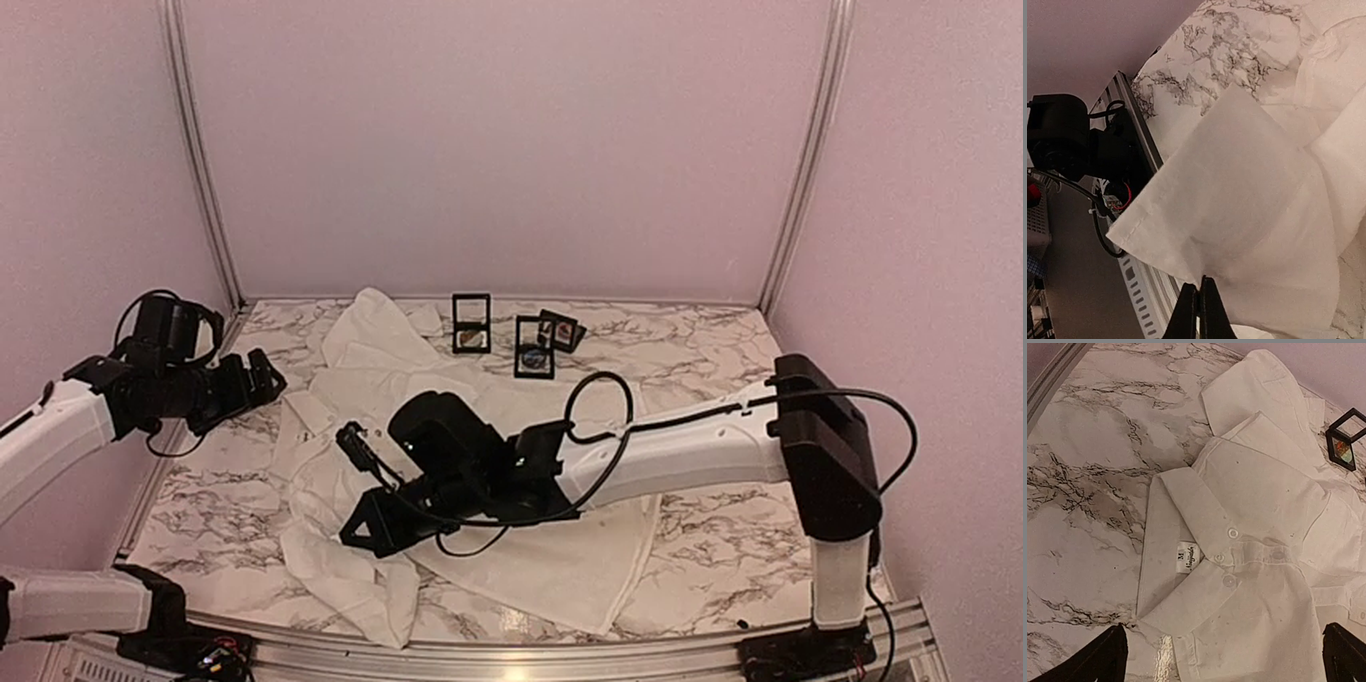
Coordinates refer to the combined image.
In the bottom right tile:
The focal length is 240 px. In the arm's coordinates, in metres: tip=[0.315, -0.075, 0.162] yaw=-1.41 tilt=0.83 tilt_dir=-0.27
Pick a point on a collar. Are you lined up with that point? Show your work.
Collar: pixel (1176, 555)
Going straight down, the gripper lands at: (1166, 612)
Offset right in the image ~ 0.012 m
Offset up in the image ~ 0.060 m
Image right, in the arm's axes = (cos(yaw), sin(yaw)) = (cos(-1.41), sin(-1.41)) = (0.160, -0.987)
Image up, in the arm's axes = (-sin(yaw), cos(yaw)) = (0.987, 0.160)
Move = offset right * image right + offset up * image up = 0.012 * (0.160, -0.987) + 0.060 * (0.987, 0.160) = (0.061, -0.002) m
Goal = tip + move = (0.315, -0.075) + (0.061, -0.002) = (0.376, -0.077) m
Distance to move = sqrt(0.061**2 + (-0.002)**2) = 0.061 m
Lined up (within 0.02 m)? 0.061 >= 0.02, so no
